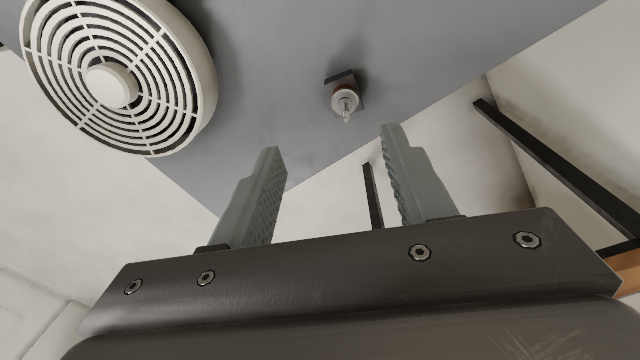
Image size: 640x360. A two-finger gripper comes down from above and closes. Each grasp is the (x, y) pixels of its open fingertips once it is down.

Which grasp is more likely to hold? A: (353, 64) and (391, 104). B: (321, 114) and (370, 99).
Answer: B

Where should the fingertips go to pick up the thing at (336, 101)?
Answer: [[322, 110], [367, 98]]

